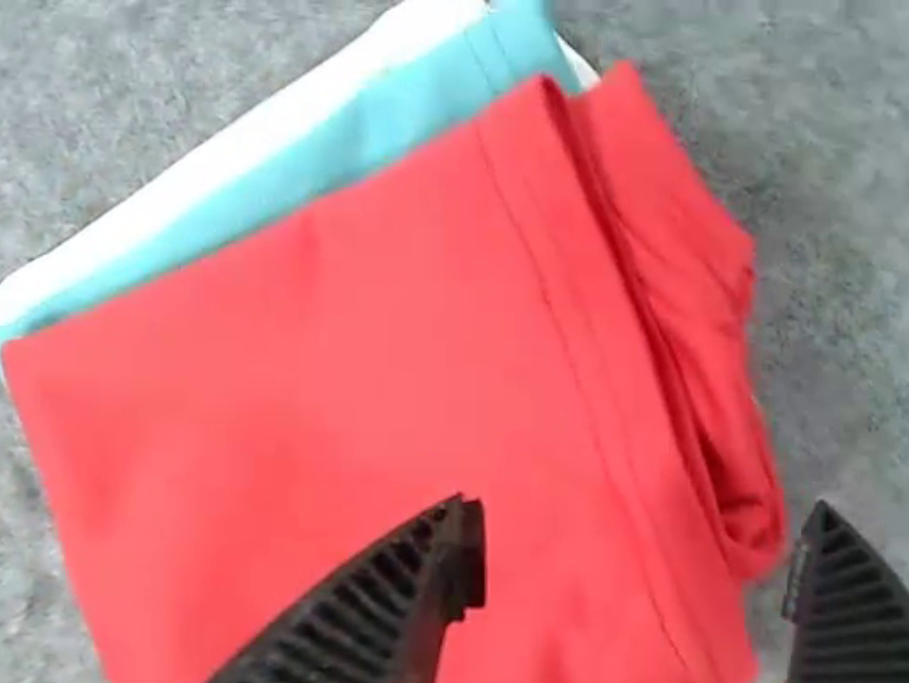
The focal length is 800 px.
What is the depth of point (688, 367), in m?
0.188
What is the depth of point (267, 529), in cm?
20.4
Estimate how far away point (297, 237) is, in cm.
20.7
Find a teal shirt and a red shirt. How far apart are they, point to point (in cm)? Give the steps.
Teal shirt: pixel (319, 149), depth ≈ 21.3 cm
Red shirt: pixel (354, 460), depth ≈ 20.3 cm
Gap across the image ≈ 8.3 cm
Depth gap = 21.3 - 20.3 = 1.0 cm
Straight-line distance = sqrt(gap across the image^2 + depth gap^2) = sqrt(8.3^2 + 1.0^2) = 8.4 cm
